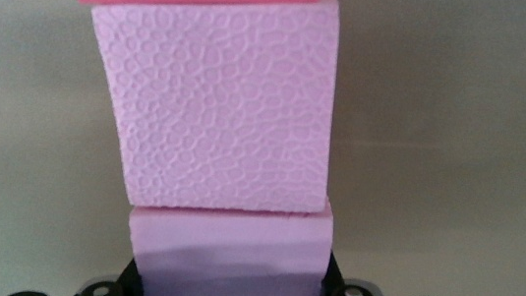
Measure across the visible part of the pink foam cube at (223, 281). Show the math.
Real size: about 5.9 cm
Edges: (143, 282), (320, 280)
Size in pixels = sqrt((320 - 143)^2 + (282 - 280)^2) = 177 px
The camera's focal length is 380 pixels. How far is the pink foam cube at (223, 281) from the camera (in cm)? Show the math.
Depth = focal length * real size / size in pixels = 380 * 5.9 / 177 = 12.7 cm
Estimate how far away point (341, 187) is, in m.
0.179
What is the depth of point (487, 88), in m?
0.155
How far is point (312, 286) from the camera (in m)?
0.124
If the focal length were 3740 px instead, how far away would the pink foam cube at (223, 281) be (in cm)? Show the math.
Depth = focal length * real size / size in pixels = 3740 * 5.9 / 177 = 124.7 cm
